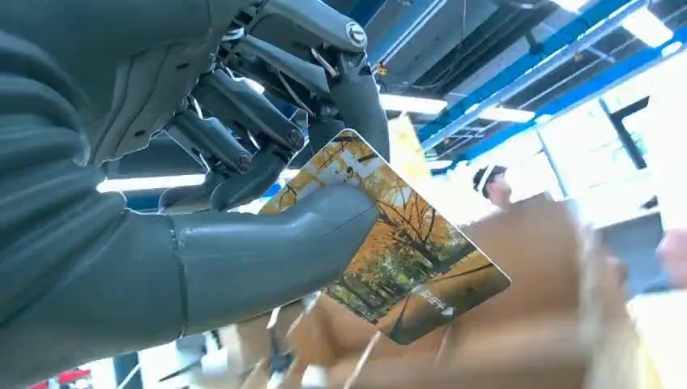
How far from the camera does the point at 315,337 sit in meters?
0.286

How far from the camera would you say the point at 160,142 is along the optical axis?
3.242 metres

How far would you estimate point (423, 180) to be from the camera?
1.945 feet
